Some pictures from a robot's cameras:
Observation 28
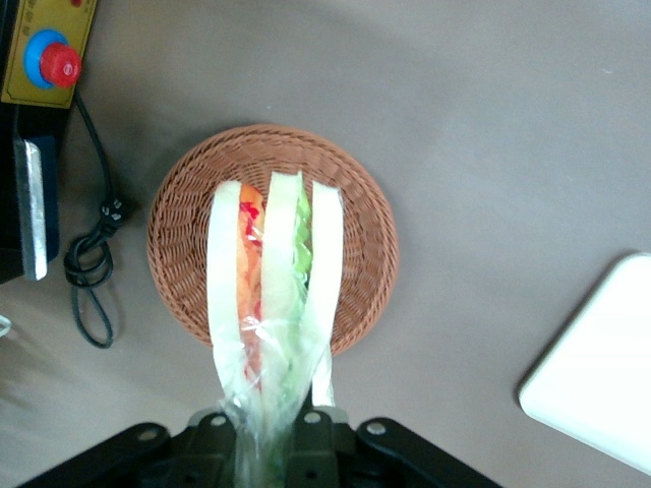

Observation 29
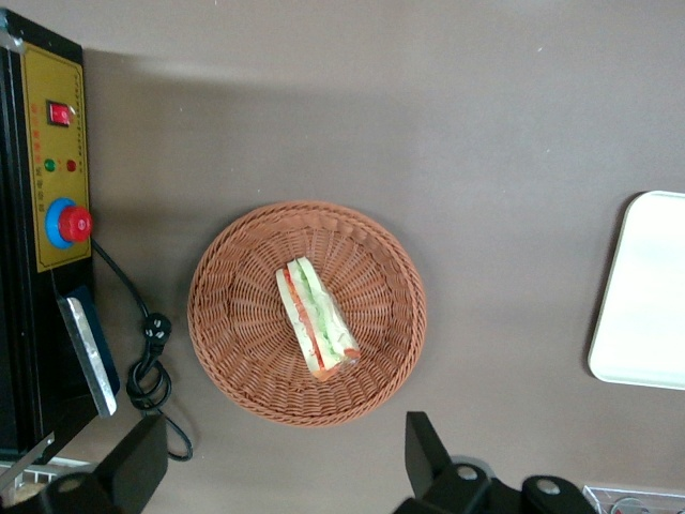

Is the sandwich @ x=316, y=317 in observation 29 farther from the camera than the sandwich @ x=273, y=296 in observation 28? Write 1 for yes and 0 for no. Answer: 1
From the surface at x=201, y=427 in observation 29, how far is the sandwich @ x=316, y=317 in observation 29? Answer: 11.2 in.
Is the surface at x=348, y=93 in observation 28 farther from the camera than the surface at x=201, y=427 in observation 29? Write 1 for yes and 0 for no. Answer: 0
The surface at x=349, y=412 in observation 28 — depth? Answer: 22.9 in.
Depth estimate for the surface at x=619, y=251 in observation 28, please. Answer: 19.5 in.
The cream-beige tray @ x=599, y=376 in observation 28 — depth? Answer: 21.3 in.
